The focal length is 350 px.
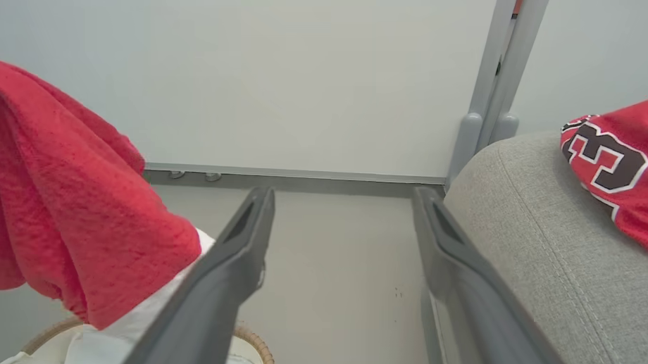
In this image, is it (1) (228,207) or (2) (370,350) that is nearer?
(2) (370,350)

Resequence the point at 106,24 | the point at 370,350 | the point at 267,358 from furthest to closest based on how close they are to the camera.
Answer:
the point at 106,24, the point at 370,350, the point at 267,358

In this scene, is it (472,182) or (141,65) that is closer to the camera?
(472,182)

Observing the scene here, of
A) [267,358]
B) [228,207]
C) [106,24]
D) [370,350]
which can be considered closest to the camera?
[267,358]

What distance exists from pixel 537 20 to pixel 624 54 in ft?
0.587

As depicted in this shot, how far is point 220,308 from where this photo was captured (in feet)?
0.243

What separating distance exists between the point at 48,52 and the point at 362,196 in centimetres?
72.5

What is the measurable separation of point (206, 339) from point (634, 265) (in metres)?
0.297

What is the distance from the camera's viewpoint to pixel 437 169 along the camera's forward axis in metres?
0.754

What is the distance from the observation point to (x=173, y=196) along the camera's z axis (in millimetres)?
839

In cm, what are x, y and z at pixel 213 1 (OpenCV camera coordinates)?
(-18.9, -31.2, 59.7)

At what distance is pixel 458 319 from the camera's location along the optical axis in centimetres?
7.1

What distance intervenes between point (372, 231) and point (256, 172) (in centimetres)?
30.1

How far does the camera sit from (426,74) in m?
0.638

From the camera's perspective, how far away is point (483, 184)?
37.8 centimetres

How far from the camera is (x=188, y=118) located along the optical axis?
0.735m

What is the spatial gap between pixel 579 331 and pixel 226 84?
660mm

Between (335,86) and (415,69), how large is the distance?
153 mm

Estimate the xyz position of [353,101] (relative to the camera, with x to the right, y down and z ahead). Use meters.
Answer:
(0.058, -0.161, 0.680)

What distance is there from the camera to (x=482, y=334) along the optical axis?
6.2cm

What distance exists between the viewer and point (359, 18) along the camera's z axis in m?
0.593

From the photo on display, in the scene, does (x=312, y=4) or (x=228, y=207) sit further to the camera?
(x=228, y=207)

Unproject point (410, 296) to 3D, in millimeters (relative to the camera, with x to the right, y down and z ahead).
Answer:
(160, 209, 614)
